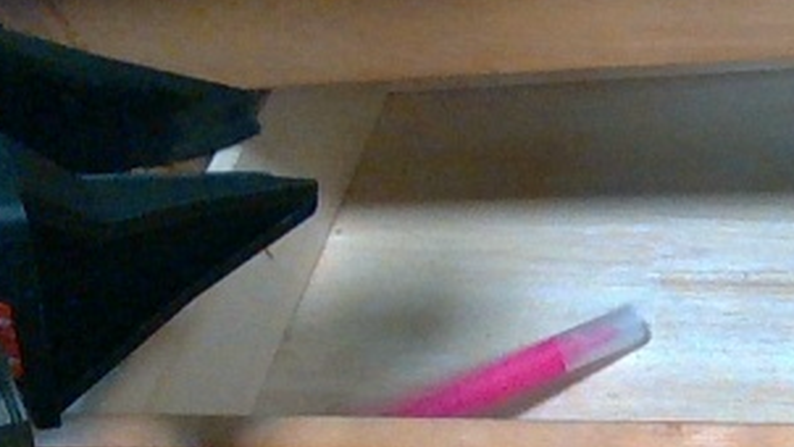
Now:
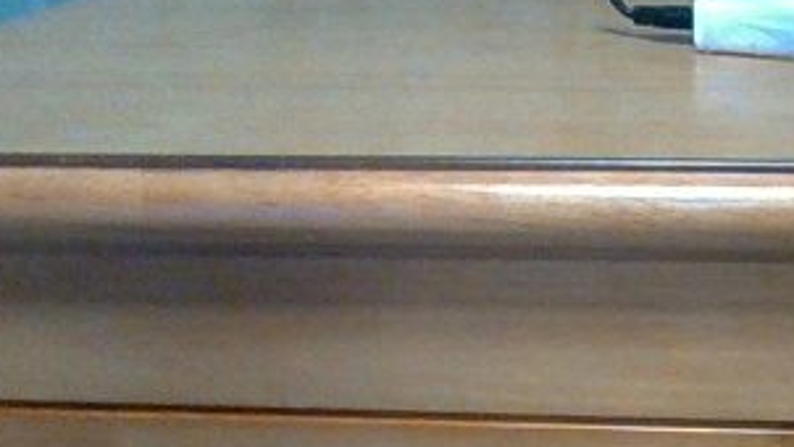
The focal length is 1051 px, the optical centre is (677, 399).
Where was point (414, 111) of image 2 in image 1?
out of view
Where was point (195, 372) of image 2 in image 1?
[398, 45]
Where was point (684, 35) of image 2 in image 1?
out of view
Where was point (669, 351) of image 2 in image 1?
out of view
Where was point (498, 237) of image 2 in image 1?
out of view
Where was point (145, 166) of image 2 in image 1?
out of view
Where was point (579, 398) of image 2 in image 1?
out of view
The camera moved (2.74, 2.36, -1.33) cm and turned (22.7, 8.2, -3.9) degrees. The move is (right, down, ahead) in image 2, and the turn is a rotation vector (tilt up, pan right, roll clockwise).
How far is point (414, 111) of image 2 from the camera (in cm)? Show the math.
Same point in image 1: out of view, so can't triangulate
Estimated depth ~ 34.3 cm
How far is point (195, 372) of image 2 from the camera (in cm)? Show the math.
Same point in image 1: (398, 45)
Lens distortion: small
Corrected for the turn = (398, 45) rotated by (-22.7, -8.2, 3.9) degrees = (259, 445)
Parallax in y = 445 - 372 = 73 px
Pixels from centre = 445 - 399 = 46 px
Depth = (focal length * move down - pixels from centre * move ahead) / parallax = (1051 * 2.36 - 46 * (-1.33)) / 73 = (2480.36 - (-61.18)) / 73 = 2541.54 / 73 = 34.8 cm
